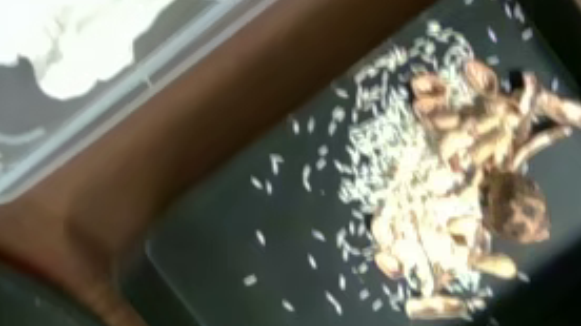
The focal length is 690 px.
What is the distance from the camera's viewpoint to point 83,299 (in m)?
0.396

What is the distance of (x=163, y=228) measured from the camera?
388 mm

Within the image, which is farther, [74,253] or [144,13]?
[74,253]

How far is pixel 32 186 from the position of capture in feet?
1.262

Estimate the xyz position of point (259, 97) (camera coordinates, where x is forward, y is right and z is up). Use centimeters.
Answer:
(37.9, -1.7, 3.7)

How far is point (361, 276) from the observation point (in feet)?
1.292

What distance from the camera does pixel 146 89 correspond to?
0.375 meters

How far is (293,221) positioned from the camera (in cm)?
38.8

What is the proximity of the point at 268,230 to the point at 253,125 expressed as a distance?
0.060 metres

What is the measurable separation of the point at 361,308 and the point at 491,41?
16.6 centimetres

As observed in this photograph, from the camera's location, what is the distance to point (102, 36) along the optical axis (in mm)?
336

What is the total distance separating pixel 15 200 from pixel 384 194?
0.209 metres

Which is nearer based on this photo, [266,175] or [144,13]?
[144,13]

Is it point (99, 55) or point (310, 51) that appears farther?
point (310, 51)

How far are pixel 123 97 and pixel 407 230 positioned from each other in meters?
0.174

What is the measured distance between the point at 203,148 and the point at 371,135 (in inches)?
3.70

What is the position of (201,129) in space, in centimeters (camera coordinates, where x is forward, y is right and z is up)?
(38.2, -5.1, 1.9)

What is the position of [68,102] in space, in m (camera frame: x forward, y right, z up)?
(0.371, -0.123, 0.034)

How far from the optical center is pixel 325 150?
0.382 m

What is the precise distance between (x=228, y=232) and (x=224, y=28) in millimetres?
114

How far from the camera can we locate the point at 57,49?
33.6 centimetres
